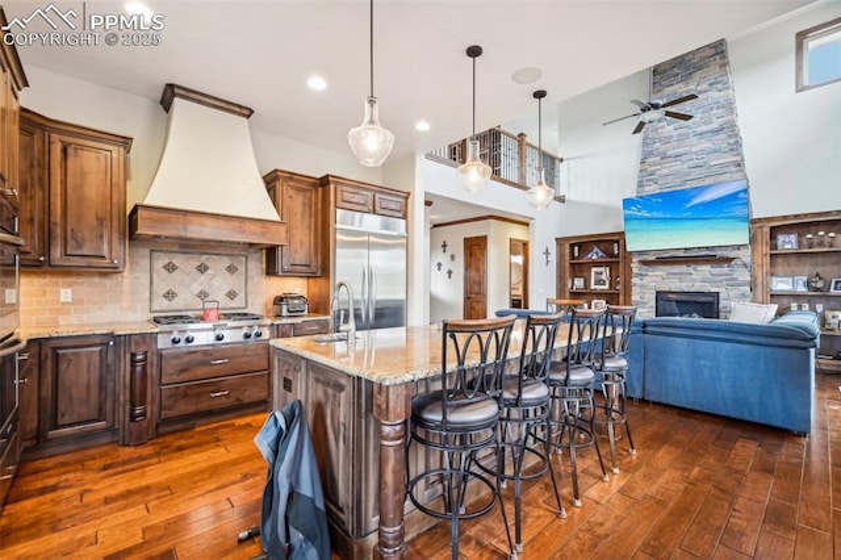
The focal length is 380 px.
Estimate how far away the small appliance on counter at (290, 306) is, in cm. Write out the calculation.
Opposite edges: (272, 304), (308, 304)
Actual size ≈ 38.9 cm
Apparent size = 308 - 272 = 36 px
Depth = focal length × actual size / apparent size = 380 × 38.9 / 36 = 410.6 cm
